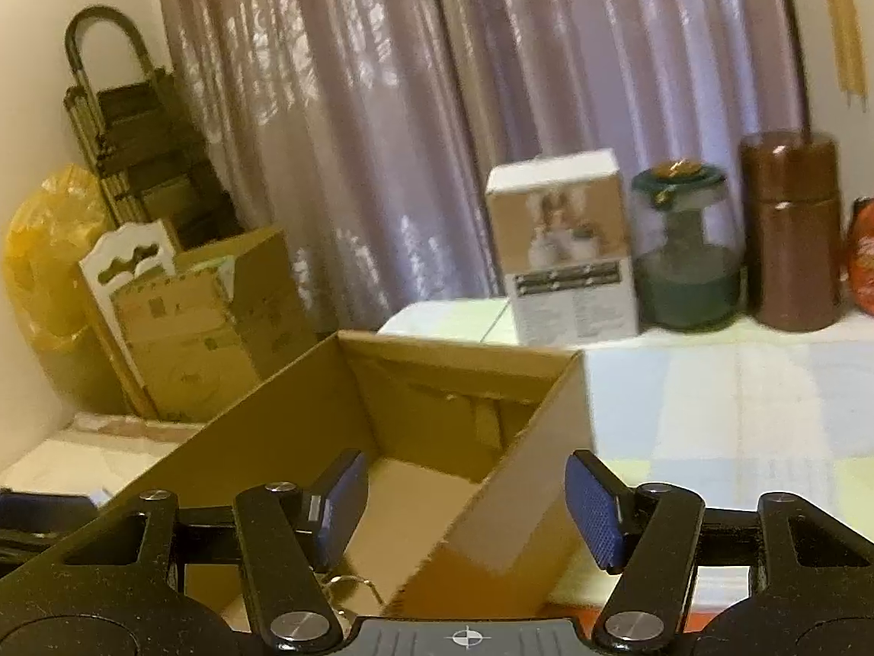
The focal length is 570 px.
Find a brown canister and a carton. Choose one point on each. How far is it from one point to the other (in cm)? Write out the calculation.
Brown canister: at (792, 181), depth ≈ 46.9 cm
Carton: at (554, 211), depth ≈ 54.3 cm
Offset in the image plane ≈ 22.7 cm
Depth offset = 54.3 - 46.9 = 7.4 cm
Total distance = √(offset in the image plane² + depth offset²) = √(22.7² + 7.4²) = 23.9 cm
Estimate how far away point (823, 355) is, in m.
0.472
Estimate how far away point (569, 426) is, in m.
0.331
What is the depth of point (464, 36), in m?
1.292
